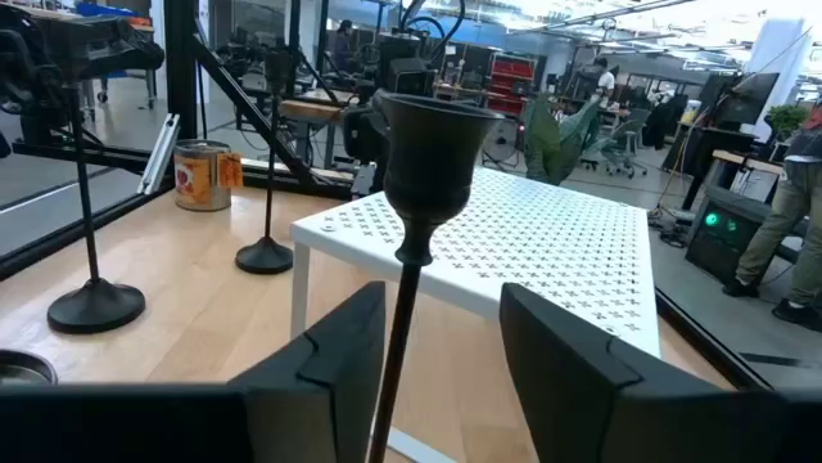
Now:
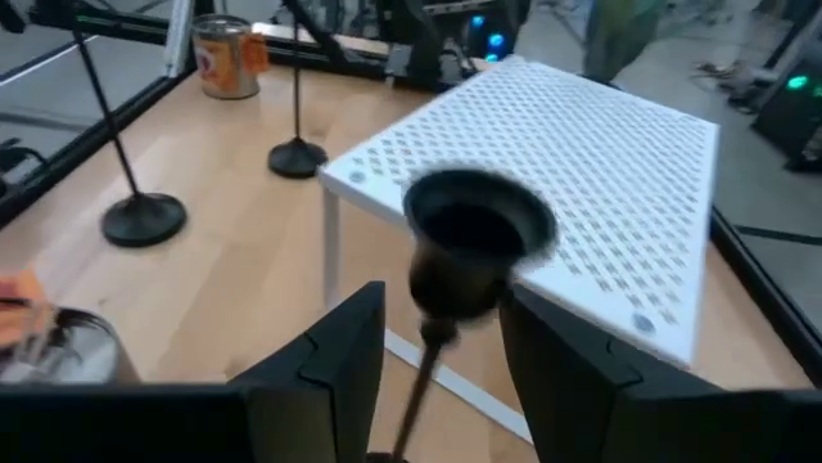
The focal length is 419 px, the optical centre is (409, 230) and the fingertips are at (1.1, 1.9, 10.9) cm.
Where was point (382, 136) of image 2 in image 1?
[351, 205]
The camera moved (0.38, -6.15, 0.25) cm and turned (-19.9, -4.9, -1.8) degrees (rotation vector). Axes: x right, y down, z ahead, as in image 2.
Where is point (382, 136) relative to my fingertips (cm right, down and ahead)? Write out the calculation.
Same point in image 1: (351, 205)
Lens distortion: small
With the camera's turn undone = (351, 205) rotated by (19.9, 4.9, 1.8) degrees = (387, 49)
Shift in y = 49 - 136 = -87 px
Pixels from centre = 49 - 230 = -181 px
Depth = (focal length × move down - pixels from centre × move ahead) / shift = (419 × (-6.15) - (-181) × 0.25) / (-87) = (-2576.85 - (-45.25)) / (-87) = -2531.6 / (-87) = 29.1 cm
Right of the camera = (x - centre x) × depth / focal length = (382 - 409) × 29.1 / 419 = -1.9 cm
Down from the camera = (y - centre y) × depth / focal length = (136 - 230) × 29.1 / 419 = -6.5 cm
From the fingertips = (right, down, depth) - fingertips = (-1.9, -6.5, 29.1) - (1.1, 1.9, 10.9) = (-3.0, -8.4, 18.2) cm
Between the fingers? no
